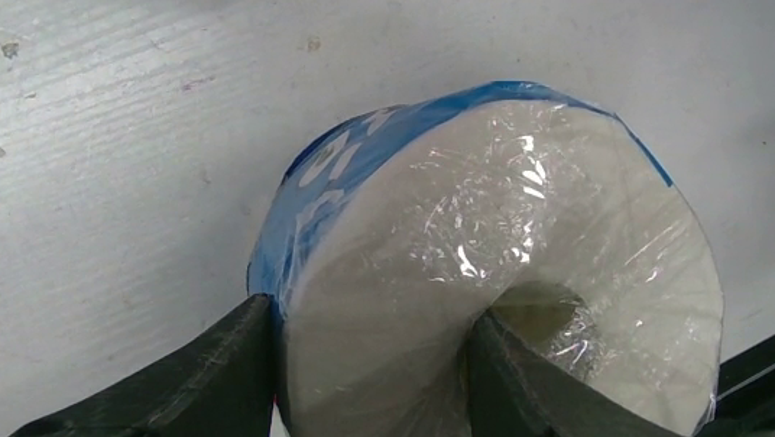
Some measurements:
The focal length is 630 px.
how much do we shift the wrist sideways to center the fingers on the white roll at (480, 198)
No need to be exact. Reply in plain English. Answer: The off-center distance of the white roll at (480, 198) from the gripper centerline is 2 centimetres right.
